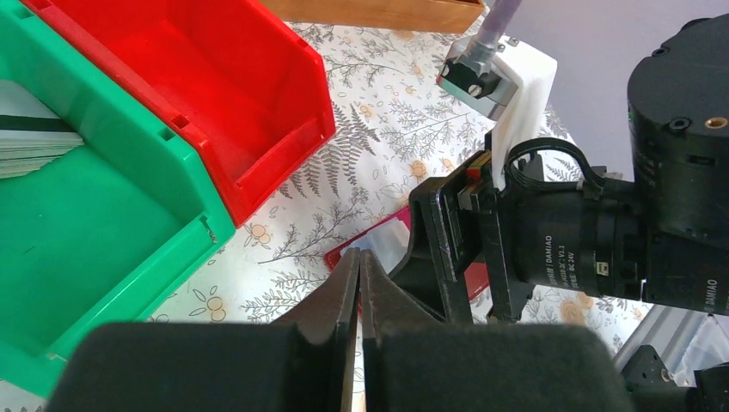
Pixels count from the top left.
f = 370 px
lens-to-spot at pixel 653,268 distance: 15.3 centimetres
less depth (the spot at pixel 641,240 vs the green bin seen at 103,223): the spot at pixel 641,240
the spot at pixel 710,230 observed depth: 12.9 centimetres
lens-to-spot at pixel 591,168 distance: 17.4 centimetres
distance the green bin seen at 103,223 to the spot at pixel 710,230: 30.2 centimetres
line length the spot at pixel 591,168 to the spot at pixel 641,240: 3.9 centimetres
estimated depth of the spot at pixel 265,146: 30.5 centimetres
